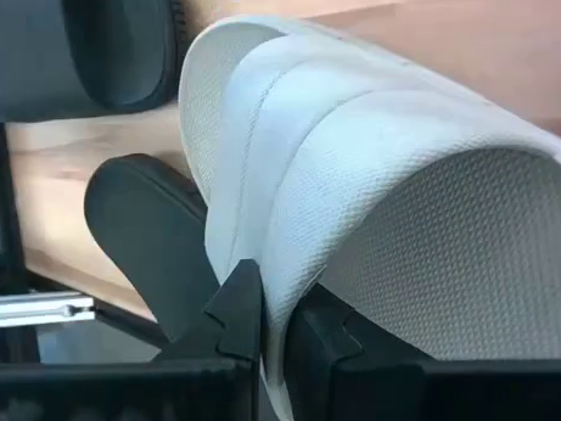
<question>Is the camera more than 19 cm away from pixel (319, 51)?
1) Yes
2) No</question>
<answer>2) No</answer>
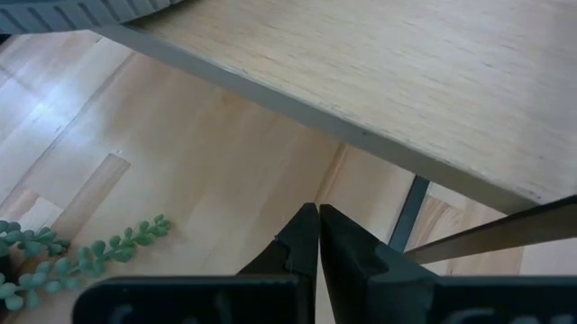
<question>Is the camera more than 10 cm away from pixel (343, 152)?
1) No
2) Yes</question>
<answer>2) Yes</answer>
